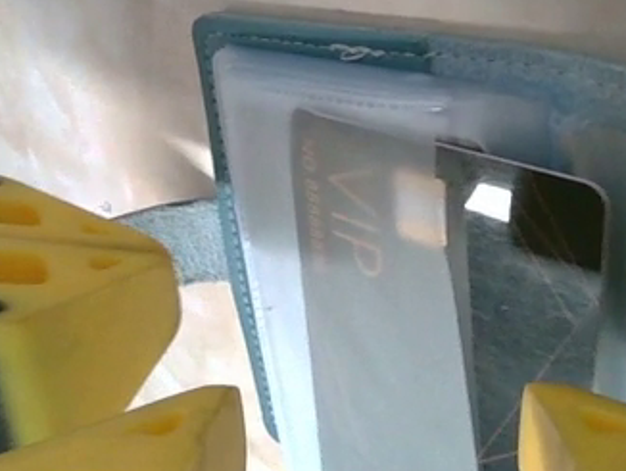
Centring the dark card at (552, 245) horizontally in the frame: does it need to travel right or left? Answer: Left
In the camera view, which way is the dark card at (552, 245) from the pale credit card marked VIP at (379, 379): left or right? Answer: Right
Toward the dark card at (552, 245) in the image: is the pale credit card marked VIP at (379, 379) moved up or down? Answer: Up
